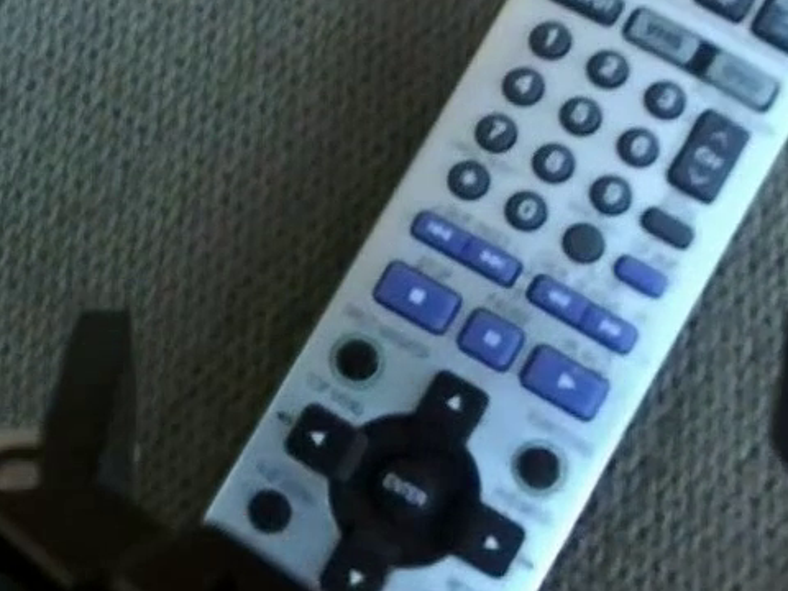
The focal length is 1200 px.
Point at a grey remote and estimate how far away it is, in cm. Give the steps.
Location: (545, 242)
Edge pixels: (411, 164), (686, 324)
Span in pixels = √((686 − 411)² + (324 − 164)²) = 318 px
True span ≈ 5.2 cm
Distance from the camera = focal length × true span ÷ span in pixels = 1200 × 5.2 ÷ 318 = 19.6 cm
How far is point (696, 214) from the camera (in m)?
0.20
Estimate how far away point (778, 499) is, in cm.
20.7
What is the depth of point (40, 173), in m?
0.23
